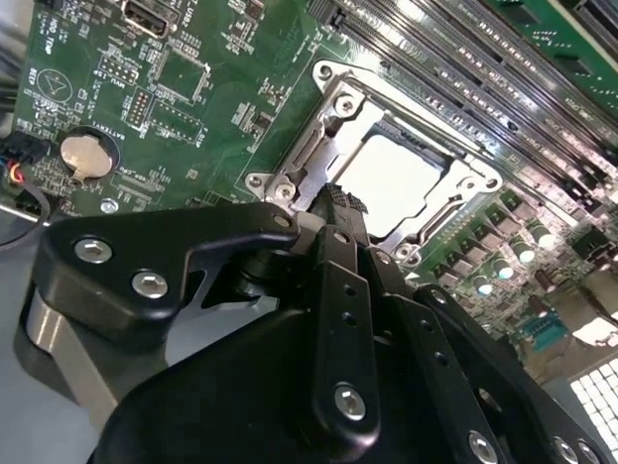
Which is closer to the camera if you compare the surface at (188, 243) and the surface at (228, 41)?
The surface at (188, 243).
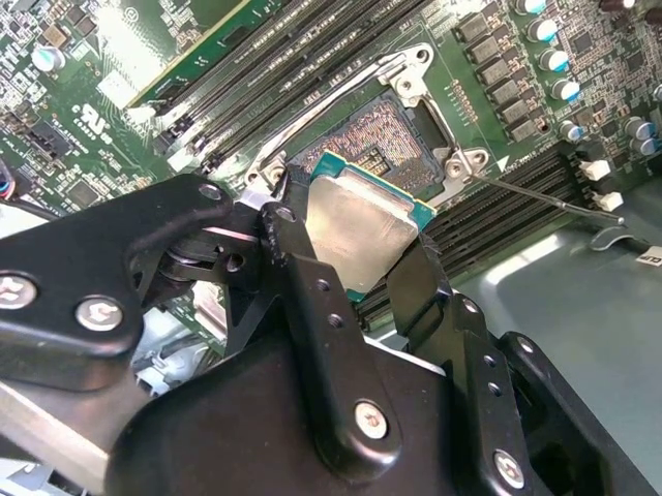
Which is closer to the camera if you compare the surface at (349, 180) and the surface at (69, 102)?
The surface at (349, 180).
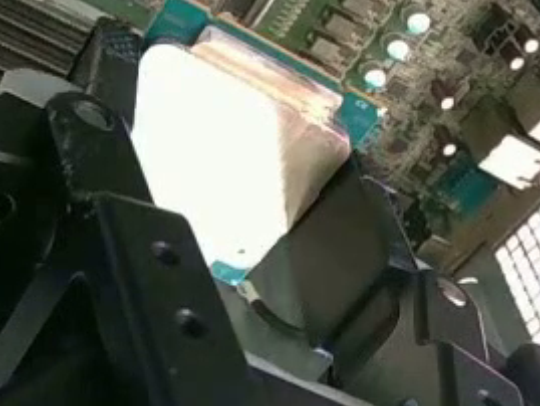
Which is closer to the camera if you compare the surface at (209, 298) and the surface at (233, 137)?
The surface at (209, 298).
